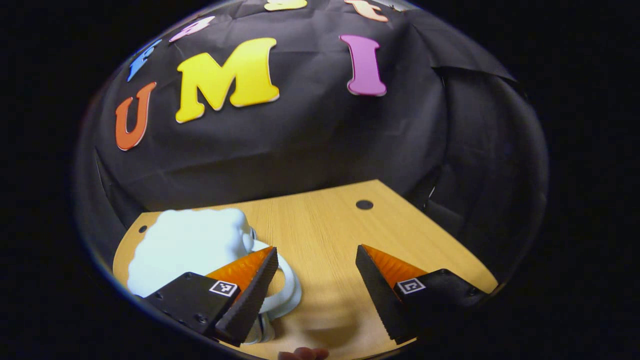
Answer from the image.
- farthest of the surface at (x=247, y=292) and the surface at (x=193, y=124): surface at (x=193, y=124)
- sensor-to-surface at (x=287, y=146) distance (m): 0.444
- the surface at (x=243, y=71) depth (m): 0.311
